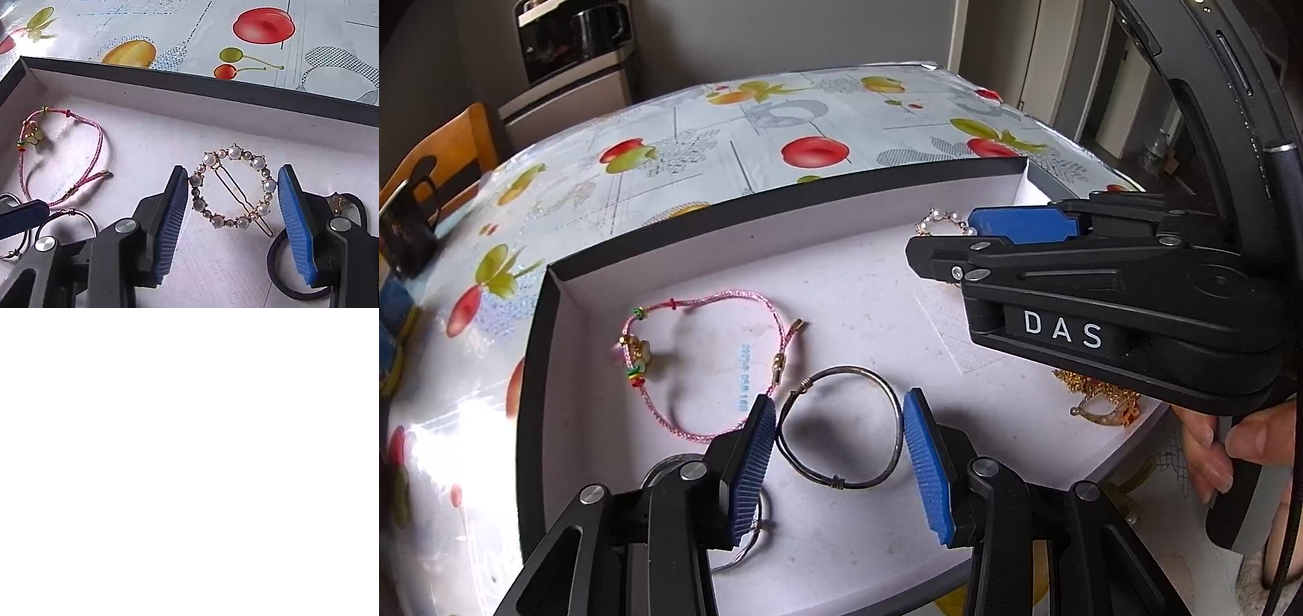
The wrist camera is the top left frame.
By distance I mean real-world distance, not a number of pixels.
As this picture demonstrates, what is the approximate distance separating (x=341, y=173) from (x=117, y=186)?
0.129 meters

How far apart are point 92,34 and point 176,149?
181 mm

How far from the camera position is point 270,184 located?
0.126m

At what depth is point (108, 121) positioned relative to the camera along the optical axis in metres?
0.188

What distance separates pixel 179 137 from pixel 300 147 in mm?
72

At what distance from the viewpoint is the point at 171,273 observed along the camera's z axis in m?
0.131

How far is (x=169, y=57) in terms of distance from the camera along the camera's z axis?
21.6 centimetres

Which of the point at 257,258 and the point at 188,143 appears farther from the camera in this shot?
the point at 188,143

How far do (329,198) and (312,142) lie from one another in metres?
0.035

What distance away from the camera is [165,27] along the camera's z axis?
0.788 ft

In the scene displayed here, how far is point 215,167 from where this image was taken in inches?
5.43

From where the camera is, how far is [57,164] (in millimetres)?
179

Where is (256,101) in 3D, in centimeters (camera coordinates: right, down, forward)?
(3.5, -2.7, 13.8)

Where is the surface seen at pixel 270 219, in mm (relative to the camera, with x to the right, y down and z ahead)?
(40, 35, 135)

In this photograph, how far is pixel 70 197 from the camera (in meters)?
0.164

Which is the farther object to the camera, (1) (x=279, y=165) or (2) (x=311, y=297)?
(1) (x=279, y=165)

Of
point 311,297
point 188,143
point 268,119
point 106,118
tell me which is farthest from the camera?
point 106,118

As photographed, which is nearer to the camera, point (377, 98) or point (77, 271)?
point (77, 271)

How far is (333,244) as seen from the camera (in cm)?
7.1

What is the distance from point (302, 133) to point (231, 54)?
0.095 meters

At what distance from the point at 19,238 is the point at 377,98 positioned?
0.262 metres

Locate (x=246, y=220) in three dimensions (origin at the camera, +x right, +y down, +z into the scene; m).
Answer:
(0.027, 0.033, 0.129)

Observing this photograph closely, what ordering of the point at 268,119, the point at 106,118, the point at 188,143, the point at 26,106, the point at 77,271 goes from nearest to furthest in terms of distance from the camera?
the point at 77,271 → the point at 268,119 → the point at 188,143 → the point at 106,118 → the point at 26,106
